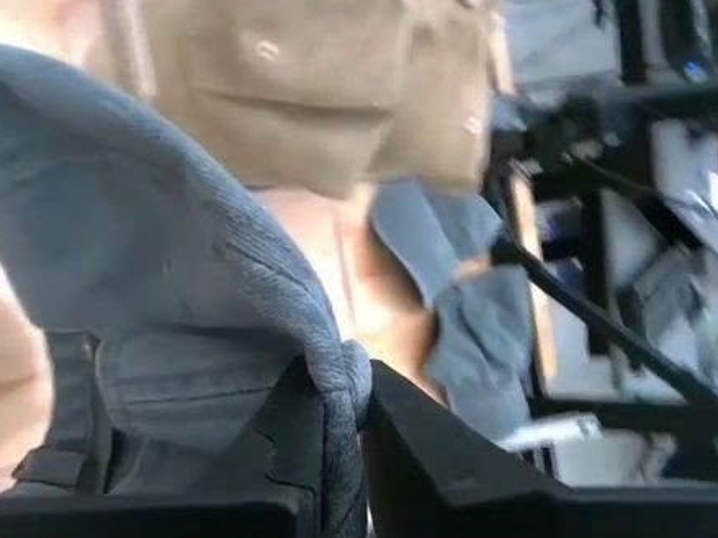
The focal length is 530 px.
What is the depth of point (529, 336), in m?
0.646
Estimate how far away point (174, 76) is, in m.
0.281
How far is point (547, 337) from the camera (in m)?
0.805
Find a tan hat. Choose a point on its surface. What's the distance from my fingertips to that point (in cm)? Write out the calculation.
Where the fingertips would meet: at (331, 376), depth ≈ 11.0 cm
Tan hat: at (323, 76), depth ≈ 27.0 cm
Ahead = object depth - fingertip depth = 27.0 - 11.0 = 16.0 cm
Right of the fingertips ≈ 1.1 cm
Down from the fingertips ≈ -12.5 cm
Distance = sqrt(ahead^2 + right^2 + down^2) = sqrt(16.0^2 + 1.1^2 + (-12.5)^2) = 20.3 cm
